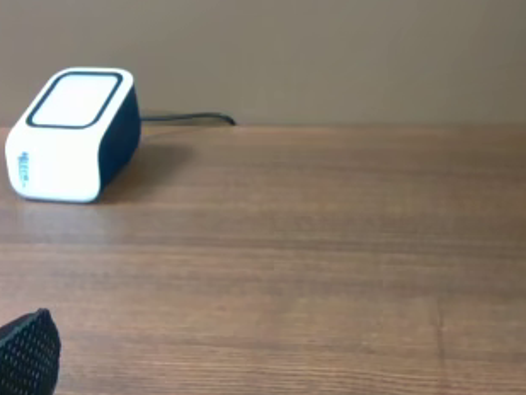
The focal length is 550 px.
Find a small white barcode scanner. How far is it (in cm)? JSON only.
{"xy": [74, 140], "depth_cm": 47.8}
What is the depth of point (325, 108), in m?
0.634
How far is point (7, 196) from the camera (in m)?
0.506
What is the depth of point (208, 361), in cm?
32.7
